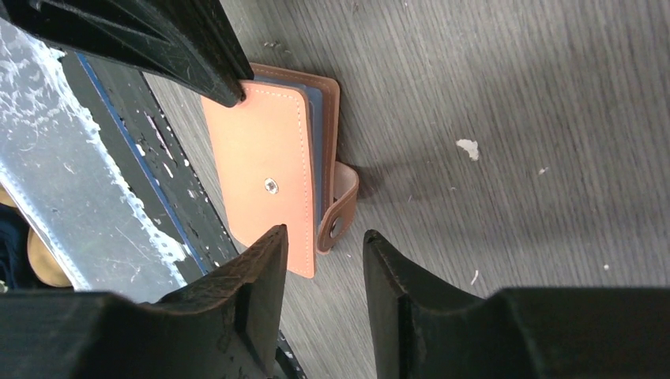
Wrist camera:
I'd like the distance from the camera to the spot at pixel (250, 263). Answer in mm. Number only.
101

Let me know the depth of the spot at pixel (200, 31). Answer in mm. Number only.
120

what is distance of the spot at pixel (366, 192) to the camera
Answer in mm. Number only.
173

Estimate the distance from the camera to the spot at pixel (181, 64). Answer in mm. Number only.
133

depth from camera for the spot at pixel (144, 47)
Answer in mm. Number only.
130

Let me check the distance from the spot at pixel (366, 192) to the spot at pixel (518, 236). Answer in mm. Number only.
70

